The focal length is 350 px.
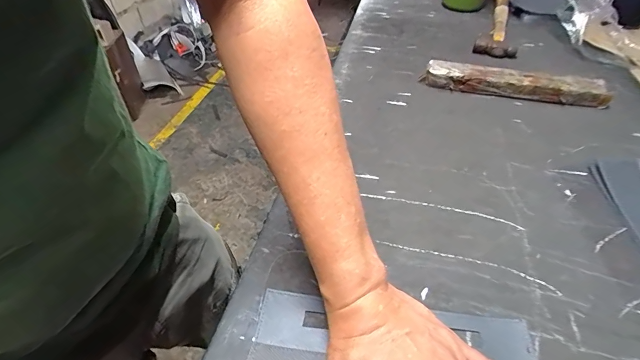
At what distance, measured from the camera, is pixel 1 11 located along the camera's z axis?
0.166 m

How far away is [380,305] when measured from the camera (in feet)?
0.837

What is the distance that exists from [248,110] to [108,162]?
0.367 feet

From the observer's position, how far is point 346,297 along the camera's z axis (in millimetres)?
255

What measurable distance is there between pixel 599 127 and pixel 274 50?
0.507m

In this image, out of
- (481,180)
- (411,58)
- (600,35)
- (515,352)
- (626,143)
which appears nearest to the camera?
(515,352)

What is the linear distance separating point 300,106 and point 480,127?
1.194 ft

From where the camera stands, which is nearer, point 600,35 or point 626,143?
point 626,143

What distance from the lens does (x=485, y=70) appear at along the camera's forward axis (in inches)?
21.75

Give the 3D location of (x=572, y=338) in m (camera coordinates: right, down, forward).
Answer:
(0.207, 0.130, 0.288)

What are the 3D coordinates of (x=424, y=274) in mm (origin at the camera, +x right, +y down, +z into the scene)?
(98, 88, 329)

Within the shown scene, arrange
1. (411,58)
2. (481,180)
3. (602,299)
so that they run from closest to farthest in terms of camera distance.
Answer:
(602,299) < (481,180) < (411,58)

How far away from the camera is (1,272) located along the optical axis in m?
0.210

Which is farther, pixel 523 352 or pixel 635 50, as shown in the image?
pixel 635 50

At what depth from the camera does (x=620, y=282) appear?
0.324m

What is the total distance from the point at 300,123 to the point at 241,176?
1512 millimetres

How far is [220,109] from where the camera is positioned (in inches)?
80.70

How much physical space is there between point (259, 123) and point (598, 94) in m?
0.541

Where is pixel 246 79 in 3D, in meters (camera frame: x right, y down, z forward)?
(-0.052, -0.072, 0.250)

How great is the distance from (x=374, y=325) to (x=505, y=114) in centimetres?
42.5

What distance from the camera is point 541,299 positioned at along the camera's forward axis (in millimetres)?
312

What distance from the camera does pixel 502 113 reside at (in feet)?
1.759
